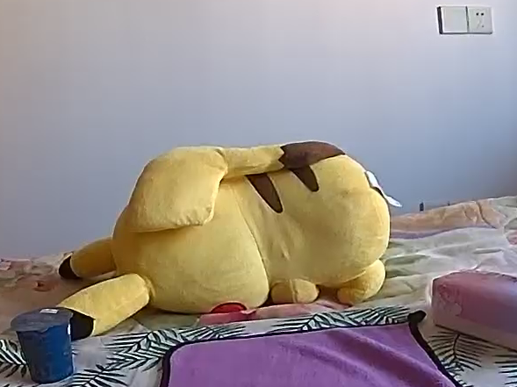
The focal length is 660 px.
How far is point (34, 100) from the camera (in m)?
1.804
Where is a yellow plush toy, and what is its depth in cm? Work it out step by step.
Position in the image: (214, 227)
Endpoints: (212, 147), (231, 304)
Apparent size = sqrt((231 - 212)^2 + (304 - 147)^2) = 158 px
Physical size ≈ 21.8 cm
Distance = focal length * physical size / apparent size = 660 * 21.8 / 158 = 91.1 cm
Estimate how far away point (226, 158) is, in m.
0.892
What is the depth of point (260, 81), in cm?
182.8
